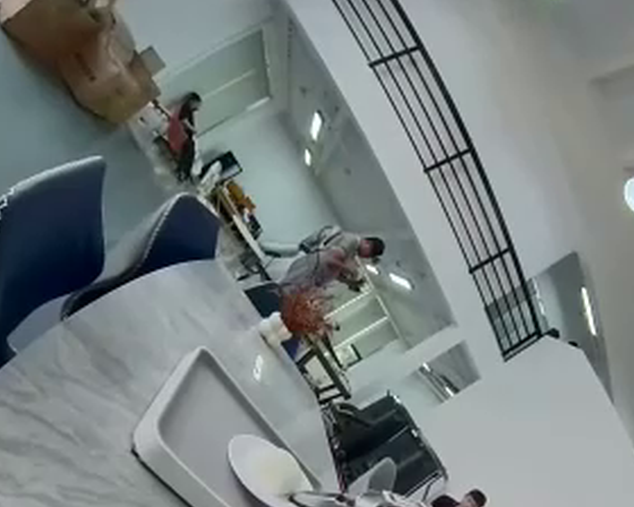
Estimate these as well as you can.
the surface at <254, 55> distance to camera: 228.6 in.
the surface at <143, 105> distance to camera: 135.9 in.
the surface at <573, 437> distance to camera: 96.5 in.
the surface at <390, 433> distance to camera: 132.7 in.
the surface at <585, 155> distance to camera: 172.5 in.
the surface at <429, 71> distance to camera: 172.9 in.
